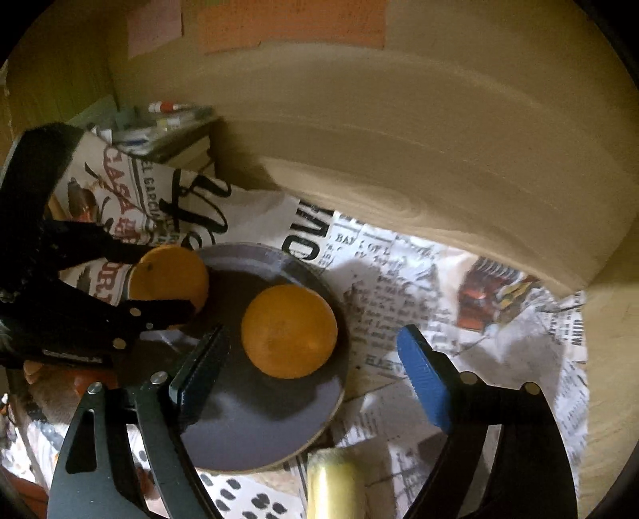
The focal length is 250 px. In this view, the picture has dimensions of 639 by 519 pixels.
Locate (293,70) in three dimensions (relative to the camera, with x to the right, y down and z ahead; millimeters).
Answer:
(-18, -181, 178)

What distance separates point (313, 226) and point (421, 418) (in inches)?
8.74

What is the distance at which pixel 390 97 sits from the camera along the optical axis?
16.5 cm

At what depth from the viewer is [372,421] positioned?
148mm

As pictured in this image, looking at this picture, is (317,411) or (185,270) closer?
(317,411)

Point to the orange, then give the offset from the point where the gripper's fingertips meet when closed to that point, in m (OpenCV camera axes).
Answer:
[170, 275], offset (-0.101, -0.029, 0.023)

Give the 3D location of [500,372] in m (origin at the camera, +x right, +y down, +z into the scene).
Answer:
(0.179, 0.103, 0.168)

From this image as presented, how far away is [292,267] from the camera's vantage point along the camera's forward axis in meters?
0.21

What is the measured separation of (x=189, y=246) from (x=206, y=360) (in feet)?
0.70

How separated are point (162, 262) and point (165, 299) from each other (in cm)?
2.8

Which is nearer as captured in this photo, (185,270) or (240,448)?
(240,448)

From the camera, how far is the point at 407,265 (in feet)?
0.84

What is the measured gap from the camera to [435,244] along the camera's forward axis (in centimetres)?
24.1

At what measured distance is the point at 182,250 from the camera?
0.550 ft

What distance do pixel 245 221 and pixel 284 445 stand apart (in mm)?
231

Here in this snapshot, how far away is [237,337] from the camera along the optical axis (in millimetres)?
183

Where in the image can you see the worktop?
(607, 379)

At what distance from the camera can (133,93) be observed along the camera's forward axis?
0.25 meters

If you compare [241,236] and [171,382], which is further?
[241,236]
